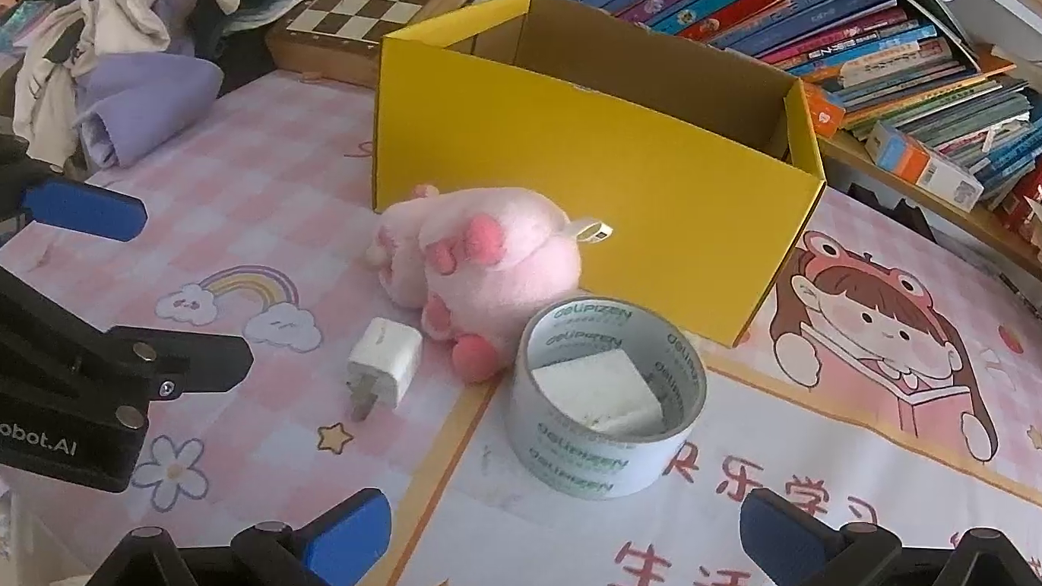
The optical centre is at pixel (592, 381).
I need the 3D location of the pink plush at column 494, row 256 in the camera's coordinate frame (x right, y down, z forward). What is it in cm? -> (-2.8, -4.2, 22.9)
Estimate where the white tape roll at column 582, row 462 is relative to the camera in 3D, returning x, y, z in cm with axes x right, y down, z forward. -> (0.8, 4.0, 22.1)
